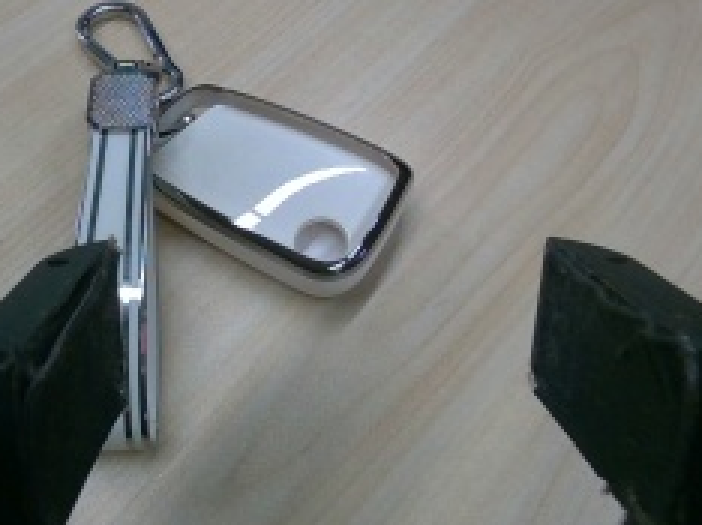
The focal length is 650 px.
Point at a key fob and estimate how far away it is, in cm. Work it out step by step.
Position in the image: (277, 184)
Endpoints: (234, 257), (304, 118)
Size in the image = sqrt((304 - 234)**2 + (257 - 118)**2) = 156 px
Actual size ~ 4.0 cm
Depth = focal length * actual size / size in the image = 650 * 4.0 / 156 = 16.7 cm
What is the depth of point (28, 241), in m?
0.16
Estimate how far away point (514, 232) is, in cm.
17.0
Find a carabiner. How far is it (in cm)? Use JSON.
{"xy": [103, 10], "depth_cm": 20.1}
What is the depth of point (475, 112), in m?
0.19
